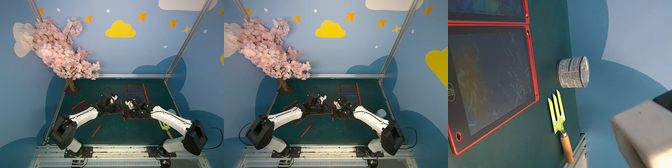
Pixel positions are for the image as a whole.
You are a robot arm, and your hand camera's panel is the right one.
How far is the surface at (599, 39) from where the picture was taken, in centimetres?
58.4

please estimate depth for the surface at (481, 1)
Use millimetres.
244

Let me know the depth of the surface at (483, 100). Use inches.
9.6

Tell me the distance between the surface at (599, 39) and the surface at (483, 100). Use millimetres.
426

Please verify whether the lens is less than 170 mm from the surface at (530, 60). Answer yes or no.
no

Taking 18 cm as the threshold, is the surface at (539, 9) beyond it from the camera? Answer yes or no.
yes

